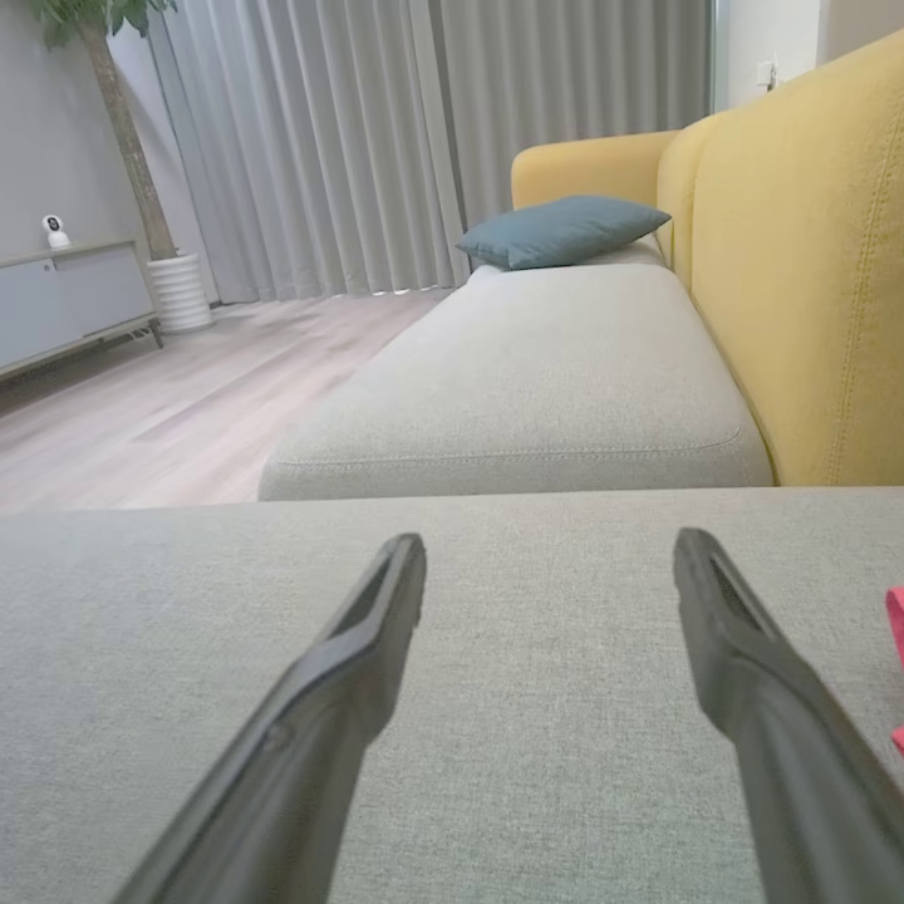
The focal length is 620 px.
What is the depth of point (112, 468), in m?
1.626
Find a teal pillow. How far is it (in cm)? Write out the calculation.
Pixel: (554, 234)
Edge pixels: (471, 255), (656, 209)
Span in the image = √((656 − 471)² + (255 − 209)²) = 191 px
Real span ≈ 53.4 cm
Distance = focal length × real span ÷ span in the image = 620 × 53.4 ÷ 191 = 173.3 cm
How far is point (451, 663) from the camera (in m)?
0.289
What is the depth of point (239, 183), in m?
3.665
